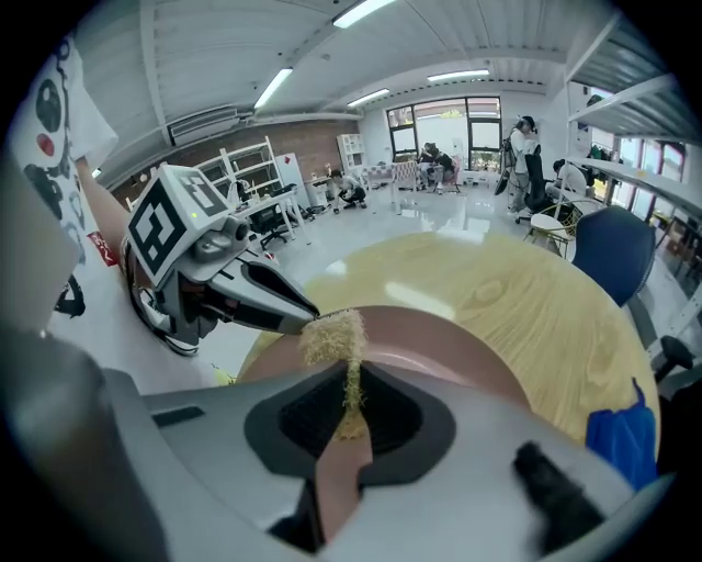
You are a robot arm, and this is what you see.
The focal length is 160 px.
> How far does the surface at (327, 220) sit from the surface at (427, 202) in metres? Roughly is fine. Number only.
2.1
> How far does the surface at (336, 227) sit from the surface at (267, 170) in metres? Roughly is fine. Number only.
2.7
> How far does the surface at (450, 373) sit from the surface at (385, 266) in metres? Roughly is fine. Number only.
0.2
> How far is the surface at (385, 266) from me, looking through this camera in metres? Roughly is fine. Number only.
0.3
